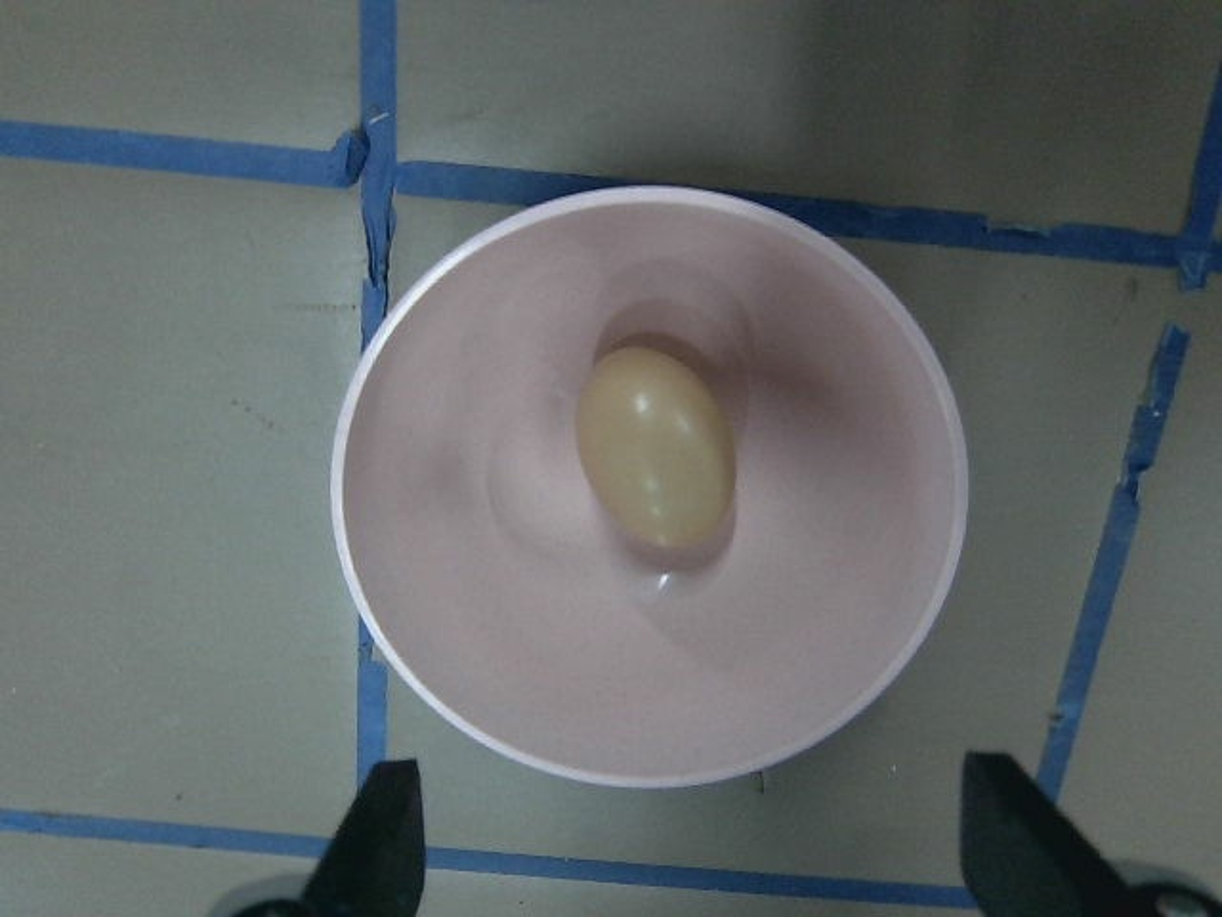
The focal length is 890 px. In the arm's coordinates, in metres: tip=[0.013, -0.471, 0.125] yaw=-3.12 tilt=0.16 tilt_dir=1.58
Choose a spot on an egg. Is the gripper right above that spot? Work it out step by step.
Egg: at (655, 438)
Going straight down, the gripper lands at: (660, 557)
Gap right in the picture ≈ -0.001 m
Gap up in the picture ≈ 0.040 m
Picture right, in the arm's axes = (cos(yaw), sin(yaw)) = (cos(-3.12), sin(-3.12)) = (-1.000, -0.022)
Picture up, in the arm's axes = (-sin(yaw), cos(yaw)) = (0.022, -1.000)
Move = gap right × picture right + gap up × picture up = -0.001 × (-1.000, -0.022) + 0.040 × (0.022, -1.000) = (0.002, -0.040) m
New position = tip + move = (0.013, -0.471) + (0.002, -0.040) = (0.015, -0.511) m
Length of the move = √(0.002² + (-0.040)²) = 0.040 m
Lined up (within 0.02 m)? 0.040 ≥ 0.02, so no
